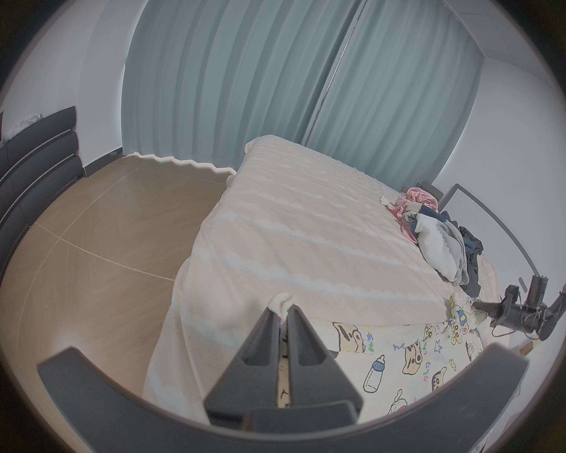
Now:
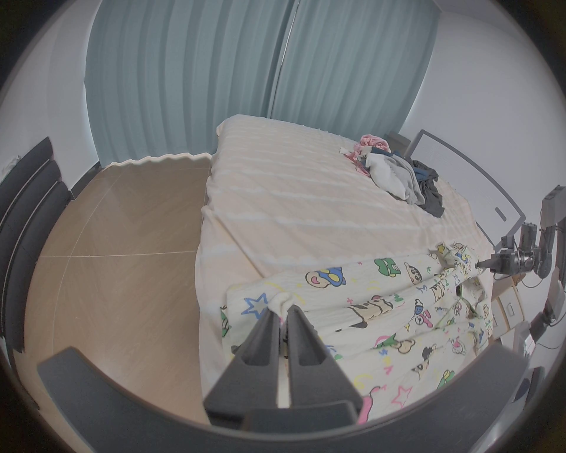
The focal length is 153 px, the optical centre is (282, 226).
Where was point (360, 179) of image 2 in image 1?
[408, 249]
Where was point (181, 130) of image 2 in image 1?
[210, 138]
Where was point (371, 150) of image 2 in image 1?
[420, 209]
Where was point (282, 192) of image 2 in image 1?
[314, 280]
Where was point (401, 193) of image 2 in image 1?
[451, 274]
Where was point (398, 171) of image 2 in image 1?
[451, 244]
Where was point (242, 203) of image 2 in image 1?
[237, 303]
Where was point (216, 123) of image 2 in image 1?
[247, 139]
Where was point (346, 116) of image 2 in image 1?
[384, 157]
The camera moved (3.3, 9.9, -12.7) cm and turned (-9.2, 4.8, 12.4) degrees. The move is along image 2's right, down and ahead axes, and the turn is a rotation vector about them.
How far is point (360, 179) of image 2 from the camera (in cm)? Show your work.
Same point in image 1: (408, 249)
Lens distortion: too large to triangulate
Estimated depth: about 47.3 cm
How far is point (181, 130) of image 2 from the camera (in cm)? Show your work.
Same point in image 1: (210, 138)
Lens distortion: too large to triangulate
Estimated depth: about 103.9 cm
